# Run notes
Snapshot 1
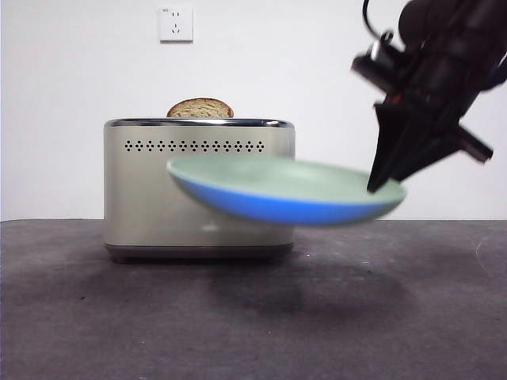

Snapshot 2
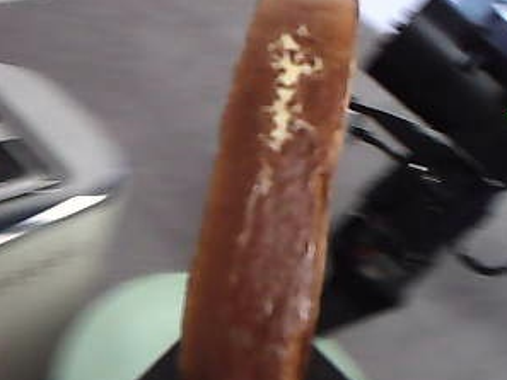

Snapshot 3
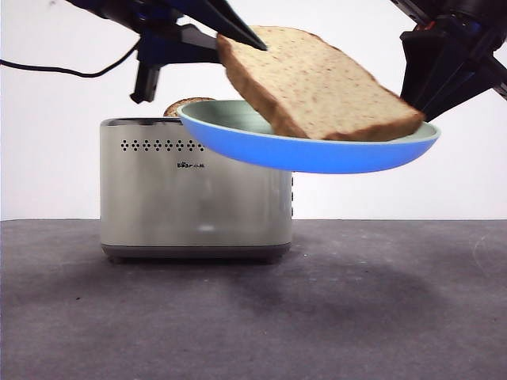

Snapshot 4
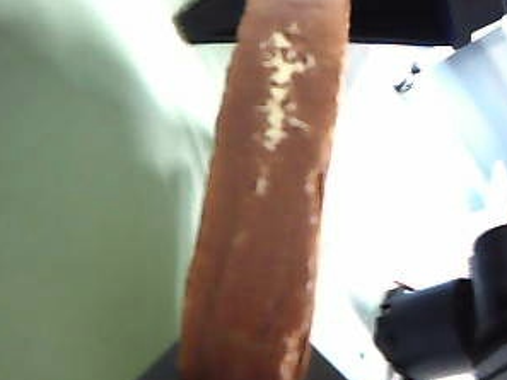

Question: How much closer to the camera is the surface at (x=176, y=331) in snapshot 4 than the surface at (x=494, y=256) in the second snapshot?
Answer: 53.8 cm

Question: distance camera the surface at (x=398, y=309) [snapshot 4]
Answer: Approximately 56.6 cm

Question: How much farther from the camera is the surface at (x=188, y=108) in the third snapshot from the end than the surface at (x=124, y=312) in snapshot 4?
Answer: 59.6 cm

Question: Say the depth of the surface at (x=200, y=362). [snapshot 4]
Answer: Approximately 9.8 cm

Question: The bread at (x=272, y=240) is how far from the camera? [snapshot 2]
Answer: Approximately 9.6 cm

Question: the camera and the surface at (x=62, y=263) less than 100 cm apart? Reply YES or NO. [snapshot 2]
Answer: YES

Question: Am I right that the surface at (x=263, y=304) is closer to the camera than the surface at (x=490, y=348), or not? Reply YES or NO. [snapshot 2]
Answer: YES

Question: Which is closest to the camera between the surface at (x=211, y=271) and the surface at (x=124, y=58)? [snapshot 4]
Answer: The surface at (x=211, y=271)

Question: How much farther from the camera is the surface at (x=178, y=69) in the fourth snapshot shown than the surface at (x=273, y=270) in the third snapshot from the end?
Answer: 15.6 cm

